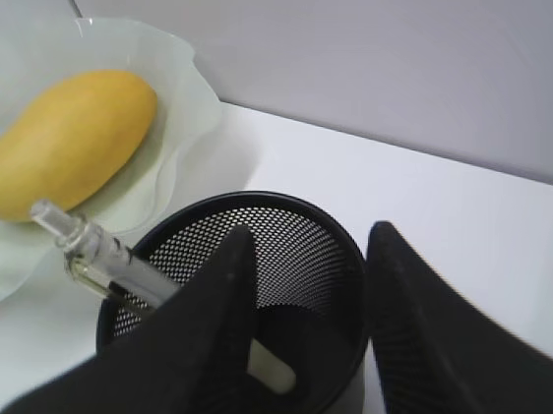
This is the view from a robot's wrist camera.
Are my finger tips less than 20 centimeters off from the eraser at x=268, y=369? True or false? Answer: True.
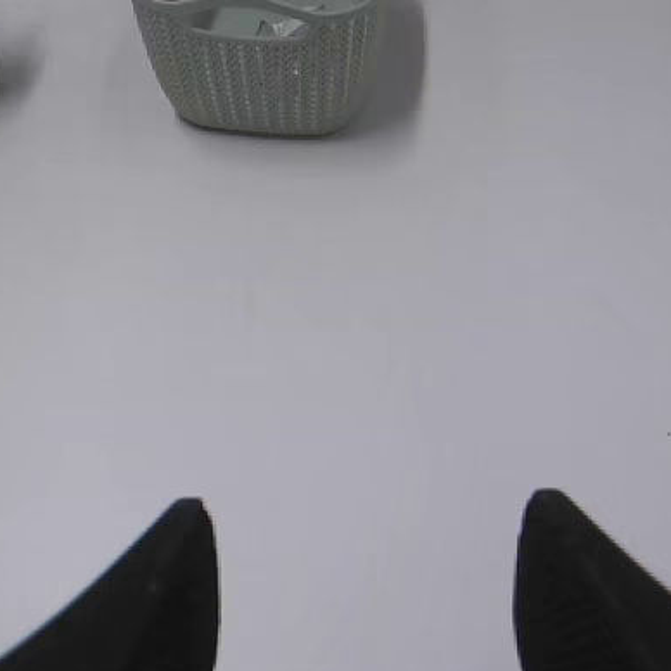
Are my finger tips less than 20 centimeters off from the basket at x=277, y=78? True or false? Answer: False.
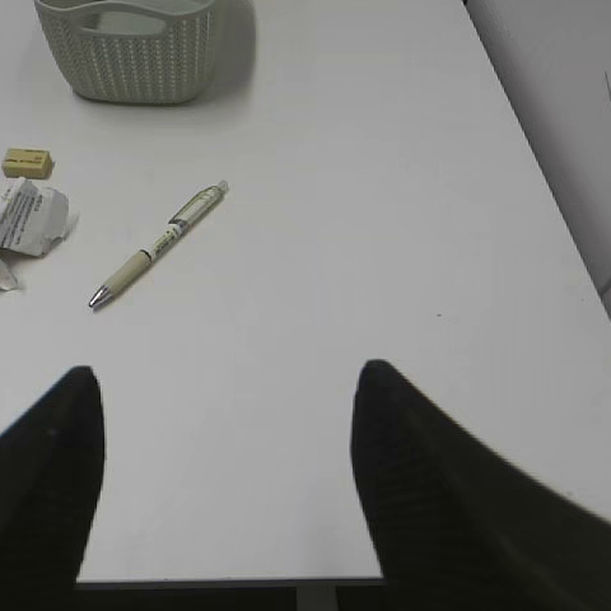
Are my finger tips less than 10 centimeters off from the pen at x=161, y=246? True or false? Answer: False.
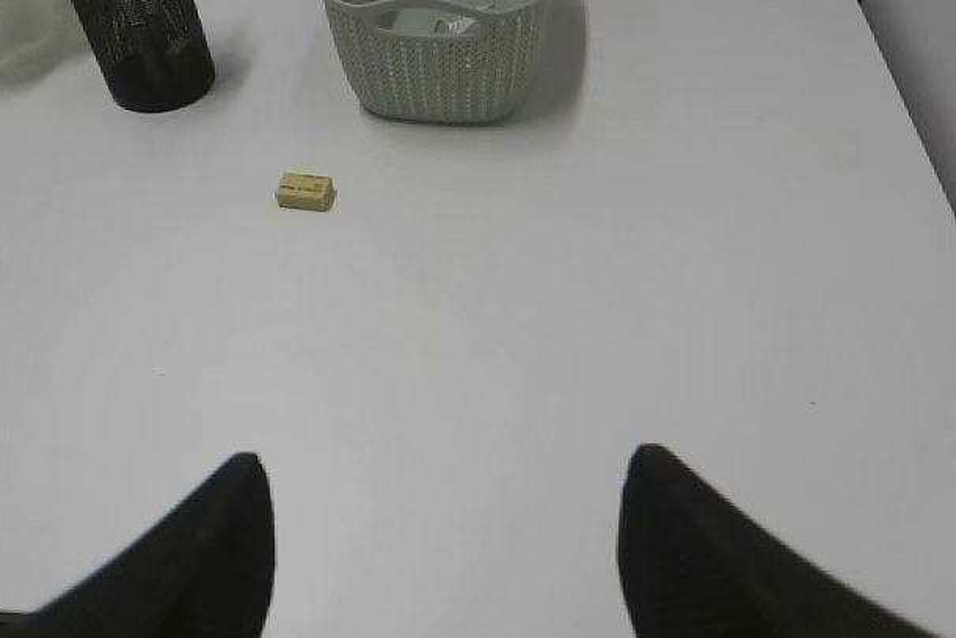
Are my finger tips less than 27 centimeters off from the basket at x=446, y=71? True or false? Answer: False.
